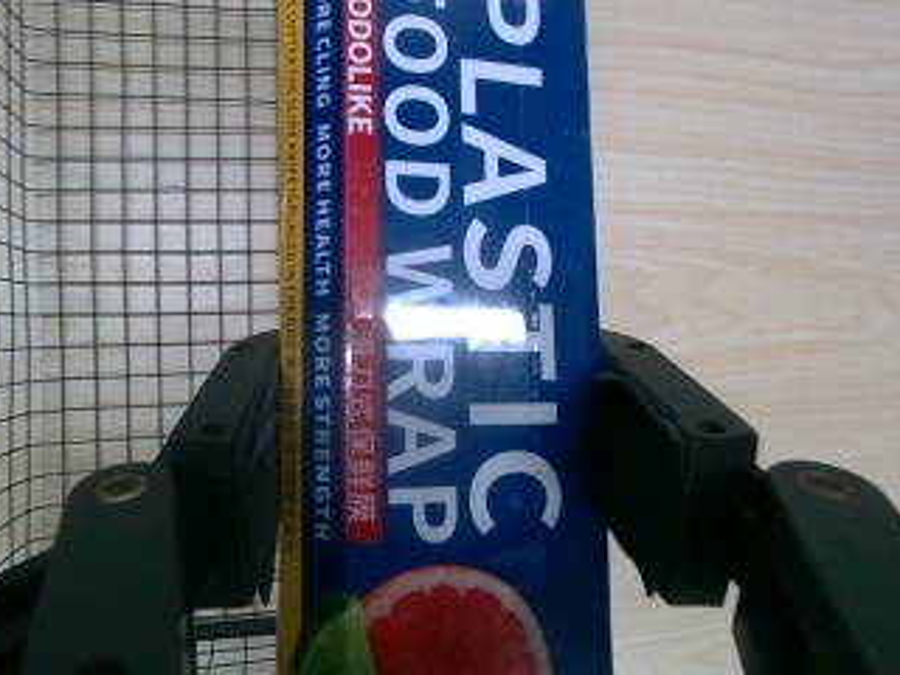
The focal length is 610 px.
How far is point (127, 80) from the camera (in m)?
0.255
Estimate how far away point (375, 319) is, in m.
0.084
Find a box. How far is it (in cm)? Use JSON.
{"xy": [445, 572], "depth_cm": 8.1}
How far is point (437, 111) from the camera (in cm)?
9.0
